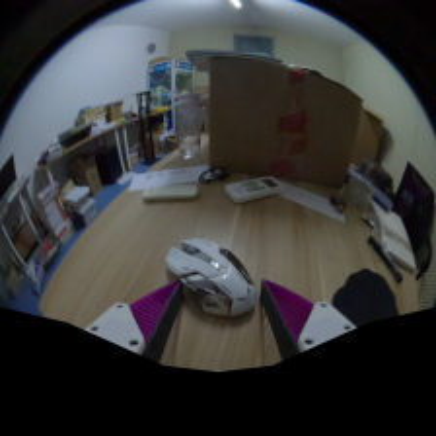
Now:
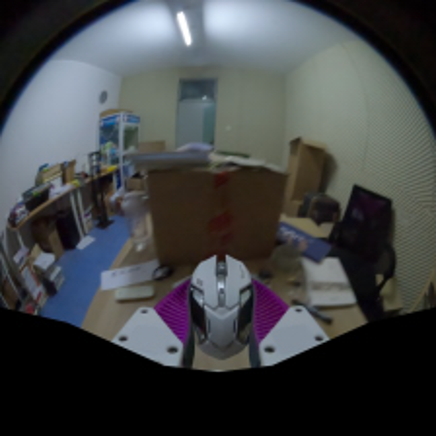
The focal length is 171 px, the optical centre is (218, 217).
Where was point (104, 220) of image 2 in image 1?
[150, 158]
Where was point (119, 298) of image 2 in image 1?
[149, 196]
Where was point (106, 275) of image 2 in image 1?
[138, 178]
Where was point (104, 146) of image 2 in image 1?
[154, 90]
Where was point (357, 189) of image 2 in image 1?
[410, 168]
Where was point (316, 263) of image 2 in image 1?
[385, 211]
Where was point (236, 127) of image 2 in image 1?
hidden
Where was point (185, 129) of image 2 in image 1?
hidden
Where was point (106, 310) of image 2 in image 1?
[124, 212]
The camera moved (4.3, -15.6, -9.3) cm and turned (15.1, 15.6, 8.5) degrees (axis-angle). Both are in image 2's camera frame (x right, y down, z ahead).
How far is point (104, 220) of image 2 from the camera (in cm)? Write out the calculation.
Match in image 1: (150, 158)
Lens distortion: too large to triangulate
Estimated depth: about 222.3 cm
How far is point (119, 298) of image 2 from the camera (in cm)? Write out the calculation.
Match in image 1: (149, 196)
Lens distortion: too large to triangulate
Estimated depth: about 37.2 cm
